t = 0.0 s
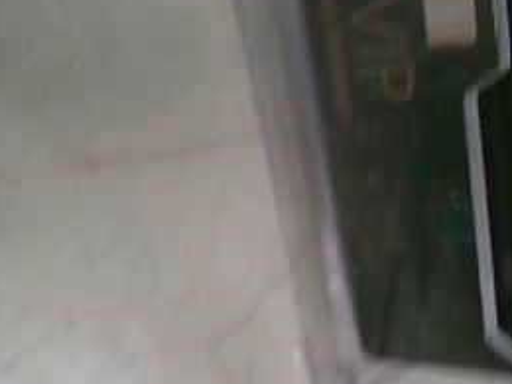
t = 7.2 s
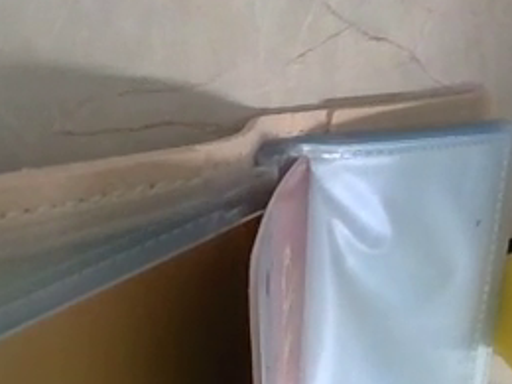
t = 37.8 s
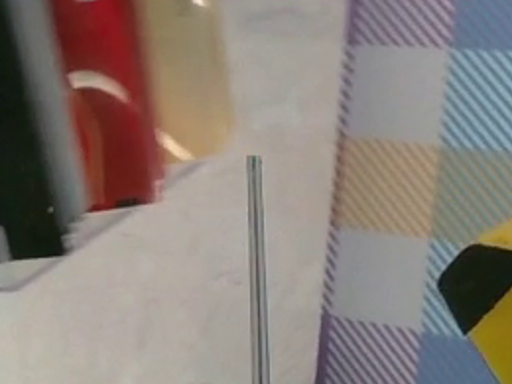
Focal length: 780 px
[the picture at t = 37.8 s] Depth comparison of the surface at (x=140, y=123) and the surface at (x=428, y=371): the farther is the surface at (x=428, y=371).
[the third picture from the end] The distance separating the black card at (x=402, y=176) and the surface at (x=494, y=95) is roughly 24 millimeters.
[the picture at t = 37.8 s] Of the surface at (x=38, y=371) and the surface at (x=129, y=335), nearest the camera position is the surface at (x=38, y=371).
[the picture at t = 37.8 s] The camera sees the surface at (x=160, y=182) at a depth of 281 millimeters.
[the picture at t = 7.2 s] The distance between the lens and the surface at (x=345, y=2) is 123 millimeters.
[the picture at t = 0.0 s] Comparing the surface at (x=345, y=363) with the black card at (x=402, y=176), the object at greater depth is the surface at (x=345, y=363).
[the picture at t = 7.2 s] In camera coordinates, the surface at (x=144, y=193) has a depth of 100 millimeters.
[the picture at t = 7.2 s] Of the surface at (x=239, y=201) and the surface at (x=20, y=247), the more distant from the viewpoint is the surface at (x=239, y=201).
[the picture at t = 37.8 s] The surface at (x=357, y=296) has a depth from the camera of 755 millimeters.
